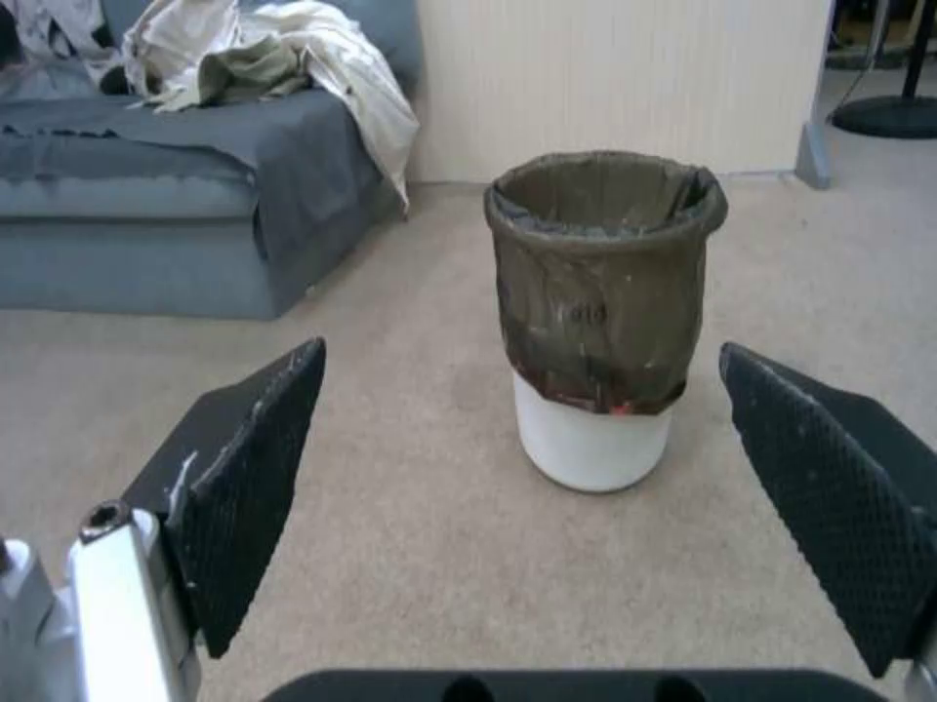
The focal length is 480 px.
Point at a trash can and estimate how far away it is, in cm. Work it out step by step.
Pixel: (584, 367)
Edge pixels: (498, 295), (695, 341)
Size in the image = √((695 - 498)² + (341 - 295)²) = 202 px
Actual size ≈ 21.3 cm
Depth = focal length · actual size / size in the image = 480 · 21.3 / 202 = 50.6 cm
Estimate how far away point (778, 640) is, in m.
0.41
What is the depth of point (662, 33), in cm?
129.4
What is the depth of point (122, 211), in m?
0.90
